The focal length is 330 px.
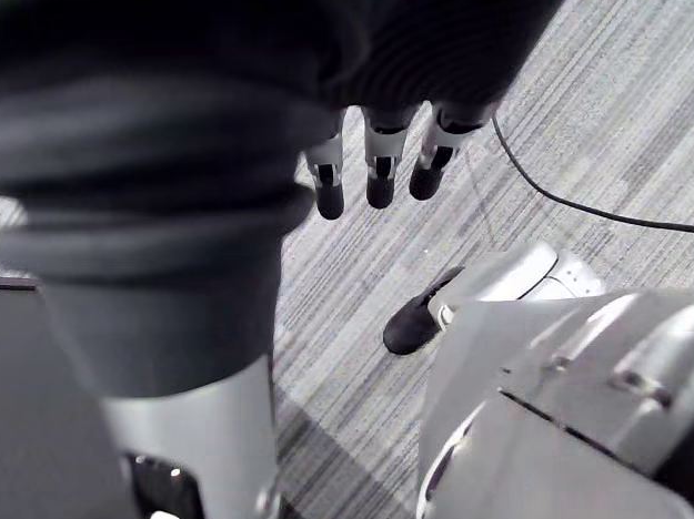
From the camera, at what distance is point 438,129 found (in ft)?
0.40

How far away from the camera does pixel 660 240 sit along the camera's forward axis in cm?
51.9

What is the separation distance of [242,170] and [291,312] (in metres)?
0.59

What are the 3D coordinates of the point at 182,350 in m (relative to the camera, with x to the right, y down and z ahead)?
(-0.030, 0.016, 0.059)

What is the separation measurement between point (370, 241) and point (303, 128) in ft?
1.80

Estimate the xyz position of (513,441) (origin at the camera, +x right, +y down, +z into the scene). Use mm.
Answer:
(59, 65, 119)

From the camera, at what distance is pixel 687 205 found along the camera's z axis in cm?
51.5

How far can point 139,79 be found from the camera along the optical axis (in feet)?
0.14

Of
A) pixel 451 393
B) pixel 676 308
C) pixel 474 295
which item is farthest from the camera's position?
pixel 474 295

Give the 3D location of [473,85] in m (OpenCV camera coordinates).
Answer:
(0.028, -0.038, 0.077)

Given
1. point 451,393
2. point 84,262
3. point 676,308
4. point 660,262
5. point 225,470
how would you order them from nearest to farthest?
point 84,262, point 225,470, point 676,308, point 451,393, point 660,262

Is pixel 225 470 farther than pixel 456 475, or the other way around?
pixel 456 475

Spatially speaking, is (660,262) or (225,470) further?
(660,262)

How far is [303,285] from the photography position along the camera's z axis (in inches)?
24.58

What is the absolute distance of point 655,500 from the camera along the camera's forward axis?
0.246 ft

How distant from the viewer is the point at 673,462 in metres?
0.08

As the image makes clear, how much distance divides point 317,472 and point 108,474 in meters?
0.40

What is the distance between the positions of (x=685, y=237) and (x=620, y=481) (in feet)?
2.03

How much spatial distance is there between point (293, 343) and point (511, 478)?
0.54 metres

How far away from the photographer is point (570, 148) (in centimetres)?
55.1

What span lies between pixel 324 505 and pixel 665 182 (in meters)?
0.77

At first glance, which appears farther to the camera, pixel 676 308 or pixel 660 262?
pixel 660 262

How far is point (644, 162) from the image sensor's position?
530mm
